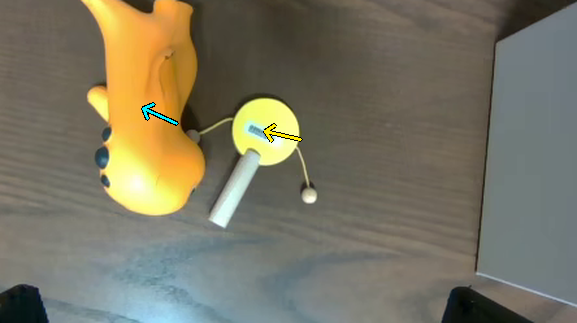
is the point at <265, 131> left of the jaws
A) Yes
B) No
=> B) No
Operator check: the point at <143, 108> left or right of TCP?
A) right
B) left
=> B) left
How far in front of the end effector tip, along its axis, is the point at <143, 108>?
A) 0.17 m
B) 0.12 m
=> A) 0.17 m
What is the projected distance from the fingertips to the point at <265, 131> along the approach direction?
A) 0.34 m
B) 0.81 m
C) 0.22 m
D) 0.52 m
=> C) 0.22 m
